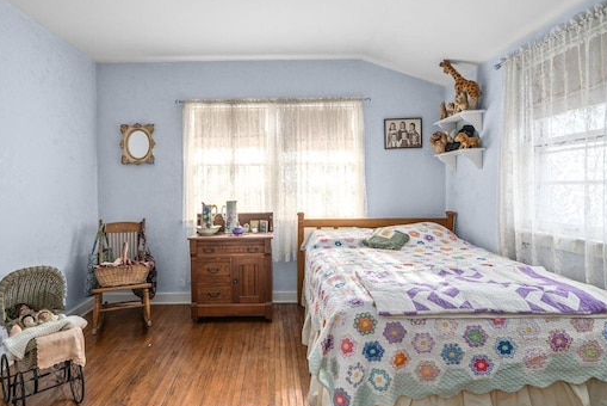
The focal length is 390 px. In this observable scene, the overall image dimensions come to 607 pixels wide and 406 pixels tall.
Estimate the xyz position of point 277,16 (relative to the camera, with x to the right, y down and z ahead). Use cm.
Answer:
(-22, -153, 312)

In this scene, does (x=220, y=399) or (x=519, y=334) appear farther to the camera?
(x=220, y=399)

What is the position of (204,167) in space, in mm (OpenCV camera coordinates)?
(-1065, -379, 4072)

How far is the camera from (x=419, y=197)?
4278mm

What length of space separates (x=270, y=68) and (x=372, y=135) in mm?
1325

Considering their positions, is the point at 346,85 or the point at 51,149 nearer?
the point at 51,149

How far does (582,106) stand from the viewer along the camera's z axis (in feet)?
7.70

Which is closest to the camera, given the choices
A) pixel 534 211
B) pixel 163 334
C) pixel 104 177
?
pixel 534 211

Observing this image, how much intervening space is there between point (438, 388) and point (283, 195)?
2601mm

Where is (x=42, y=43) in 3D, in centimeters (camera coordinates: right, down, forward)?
(-224, -136, 313)

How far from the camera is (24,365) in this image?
2.09 metres

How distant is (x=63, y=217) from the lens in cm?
345

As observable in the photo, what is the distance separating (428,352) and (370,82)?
309cm

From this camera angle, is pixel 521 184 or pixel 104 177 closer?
pixel 521 184

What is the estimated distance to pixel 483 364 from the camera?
1.83 metres

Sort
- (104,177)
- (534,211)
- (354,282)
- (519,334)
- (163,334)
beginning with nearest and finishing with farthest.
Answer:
(519,334) < (354,282) < (534,211) < (163,334) < (104,177)

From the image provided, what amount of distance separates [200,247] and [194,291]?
0.42 m

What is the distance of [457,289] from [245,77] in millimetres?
3108

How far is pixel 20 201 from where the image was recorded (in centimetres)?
286

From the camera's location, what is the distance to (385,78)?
4.21m

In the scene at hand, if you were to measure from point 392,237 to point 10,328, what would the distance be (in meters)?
2.90

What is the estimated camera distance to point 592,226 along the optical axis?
2296 millimetres

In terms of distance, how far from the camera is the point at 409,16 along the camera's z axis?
10.1ft
